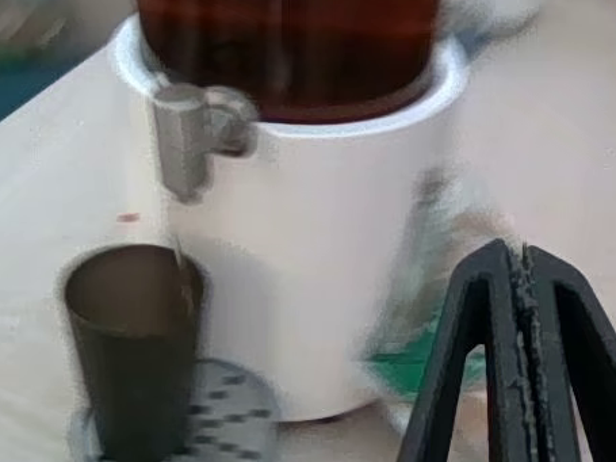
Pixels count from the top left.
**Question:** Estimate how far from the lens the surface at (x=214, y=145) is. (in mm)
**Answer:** The camera is separated from the surface at (x=214, y=145) by 459 mm.

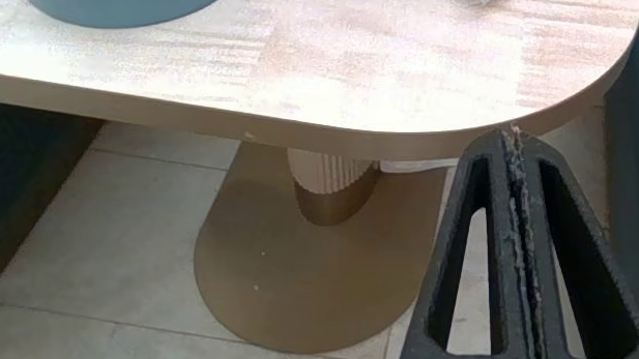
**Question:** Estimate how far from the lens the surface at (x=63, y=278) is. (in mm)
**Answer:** The camera is separated from the surface at (x=63, y=278) by 1176 mm.

